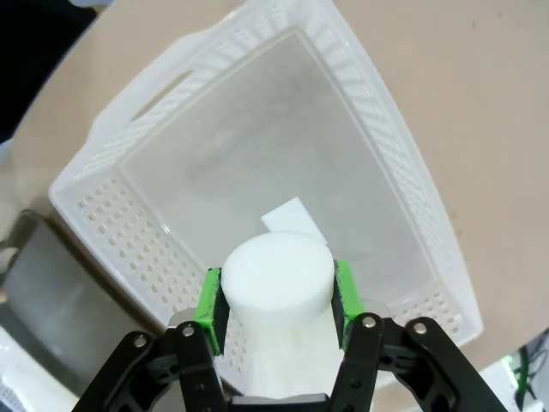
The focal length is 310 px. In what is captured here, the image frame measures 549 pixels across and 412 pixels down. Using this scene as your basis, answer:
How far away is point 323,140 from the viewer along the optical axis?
227 mm

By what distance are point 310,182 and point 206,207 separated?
0.087 m

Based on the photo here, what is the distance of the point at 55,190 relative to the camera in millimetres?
176

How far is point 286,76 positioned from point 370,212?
0.126 metres

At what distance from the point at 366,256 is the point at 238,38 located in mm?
203

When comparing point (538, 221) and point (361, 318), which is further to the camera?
point (538, 221)

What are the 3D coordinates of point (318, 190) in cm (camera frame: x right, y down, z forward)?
(3.4, -1.8, 24.3)

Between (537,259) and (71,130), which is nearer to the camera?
(71,130)

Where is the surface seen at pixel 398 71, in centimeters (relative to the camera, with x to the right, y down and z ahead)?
(9.1, -10.4, 20.1)

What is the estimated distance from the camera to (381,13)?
18.5 cm

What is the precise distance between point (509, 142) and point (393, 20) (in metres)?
0.146

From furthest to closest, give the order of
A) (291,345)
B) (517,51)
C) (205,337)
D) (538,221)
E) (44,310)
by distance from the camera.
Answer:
(44,310) → (538,221) → (517,51) → (291,345) → (205,337)

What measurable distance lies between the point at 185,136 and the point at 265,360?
0.171 meters

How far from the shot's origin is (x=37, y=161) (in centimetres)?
23.6

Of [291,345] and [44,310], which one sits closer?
[291,345]

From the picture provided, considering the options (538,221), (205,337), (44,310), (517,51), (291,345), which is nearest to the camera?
(205,337)

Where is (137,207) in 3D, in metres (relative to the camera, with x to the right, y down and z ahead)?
(-0.116, -0.004, 0.246)

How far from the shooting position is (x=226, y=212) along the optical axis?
254mm

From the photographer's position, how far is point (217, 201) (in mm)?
251

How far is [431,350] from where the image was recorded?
0.085 m

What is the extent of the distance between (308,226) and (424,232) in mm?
102

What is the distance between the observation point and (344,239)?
0.855 feet

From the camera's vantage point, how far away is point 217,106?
220 millimetres
